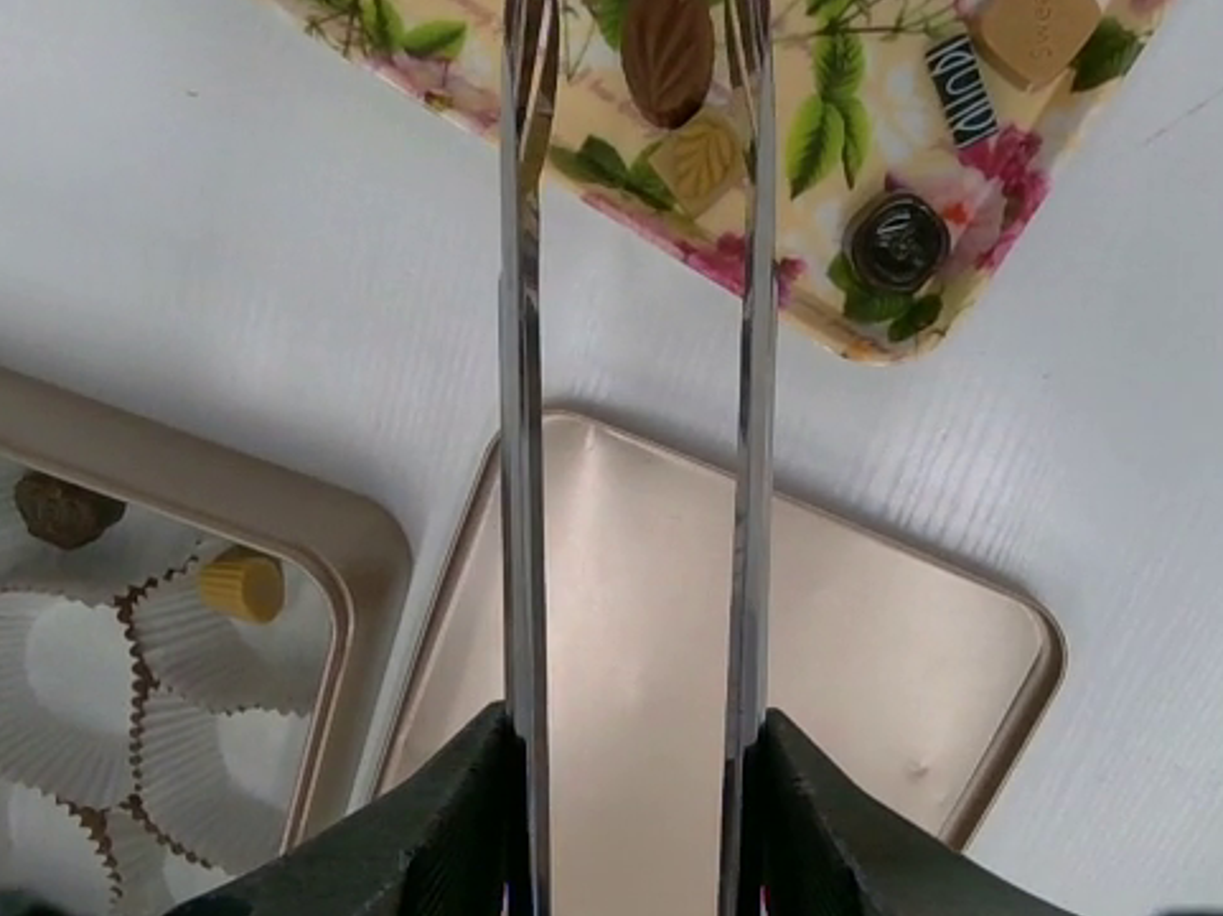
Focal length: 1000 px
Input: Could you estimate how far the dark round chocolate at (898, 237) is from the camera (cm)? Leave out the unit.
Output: 25.9
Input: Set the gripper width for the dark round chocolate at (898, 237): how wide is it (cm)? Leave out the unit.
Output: 2.4
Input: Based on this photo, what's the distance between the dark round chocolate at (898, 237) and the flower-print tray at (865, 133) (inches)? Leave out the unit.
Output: 1.2
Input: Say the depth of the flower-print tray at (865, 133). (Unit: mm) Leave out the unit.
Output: 262
